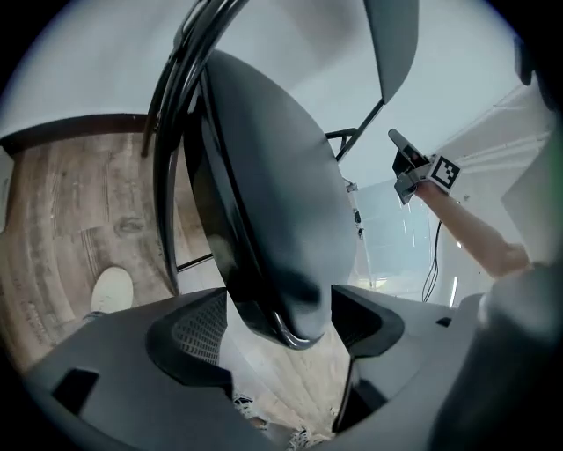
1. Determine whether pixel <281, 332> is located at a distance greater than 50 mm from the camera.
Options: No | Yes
Yes
